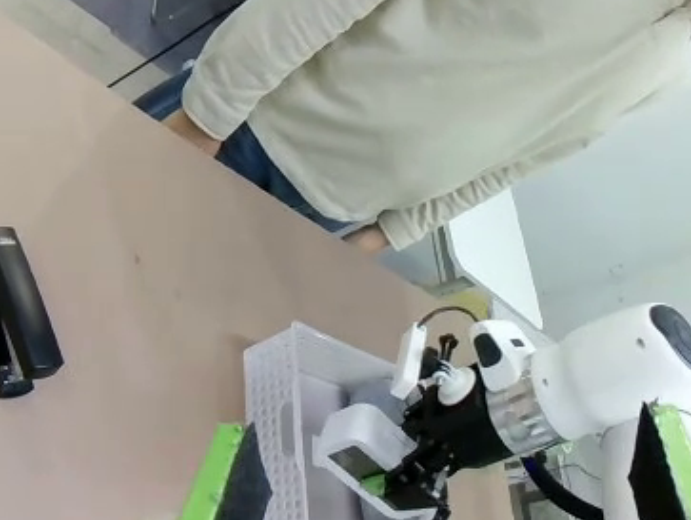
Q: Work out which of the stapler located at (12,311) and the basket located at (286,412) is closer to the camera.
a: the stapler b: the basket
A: a
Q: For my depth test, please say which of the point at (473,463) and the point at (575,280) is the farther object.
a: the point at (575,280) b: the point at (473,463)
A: a
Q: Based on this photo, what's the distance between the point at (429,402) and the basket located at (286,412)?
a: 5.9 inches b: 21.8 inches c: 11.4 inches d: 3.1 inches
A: a
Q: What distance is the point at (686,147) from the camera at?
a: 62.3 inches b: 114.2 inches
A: b
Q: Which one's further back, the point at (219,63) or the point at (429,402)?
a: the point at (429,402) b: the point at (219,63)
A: b
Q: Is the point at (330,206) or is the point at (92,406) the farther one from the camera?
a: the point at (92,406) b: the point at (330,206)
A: b
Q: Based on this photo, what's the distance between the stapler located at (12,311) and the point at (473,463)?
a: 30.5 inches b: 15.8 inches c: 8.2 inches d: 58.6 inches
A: b
